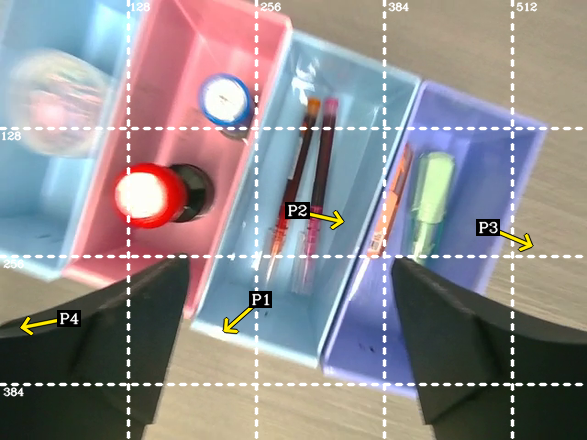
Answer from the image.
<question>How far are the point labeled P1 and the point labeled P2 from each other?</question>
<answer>11.2 centimetres</answer>
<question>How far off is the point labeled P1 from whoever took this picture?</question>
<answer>19.8 centimetres</answer>
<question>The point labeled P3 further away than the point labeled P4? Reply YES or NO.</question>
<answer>YES</answer>
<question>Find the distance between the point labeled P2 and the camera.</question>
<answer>25.9 centimetres</answer>
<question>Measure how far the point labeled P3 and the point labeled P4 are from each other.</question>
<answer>30.8 centimetres</answer>
